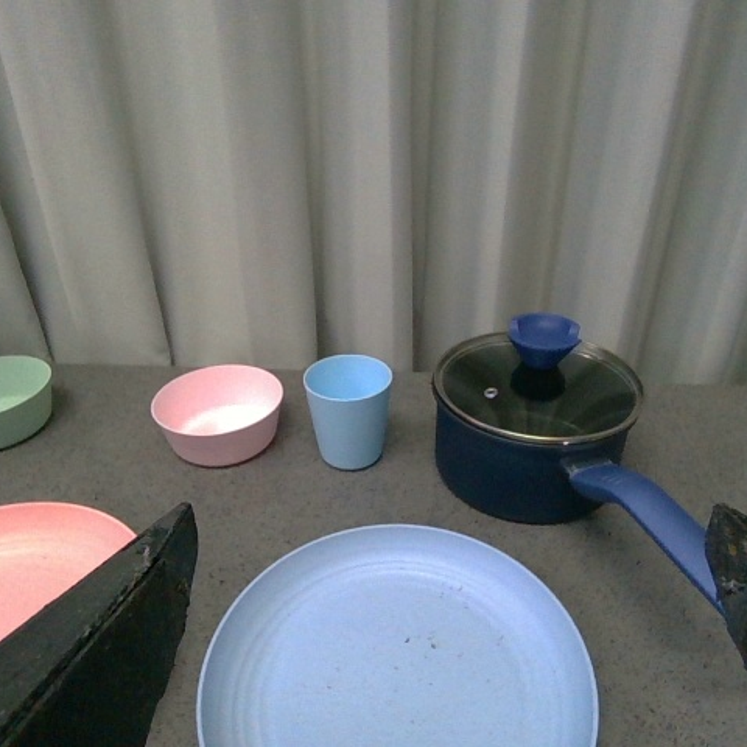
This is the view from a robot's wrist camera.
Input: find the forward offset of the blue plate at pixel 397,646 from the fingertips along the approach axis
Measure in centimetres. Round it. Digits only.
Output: 18
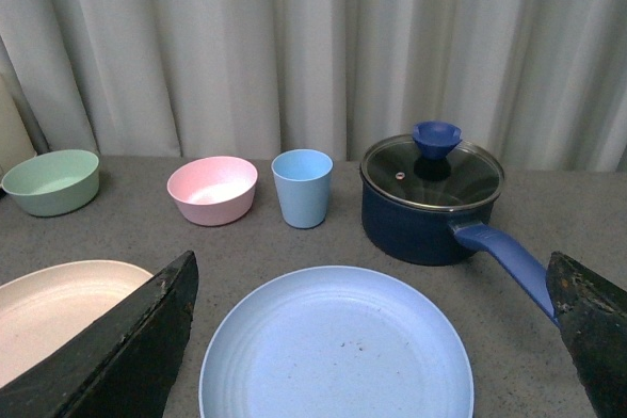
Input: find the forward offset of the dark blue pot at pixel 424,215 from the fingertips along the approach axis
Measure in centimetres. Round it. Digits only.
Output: 29
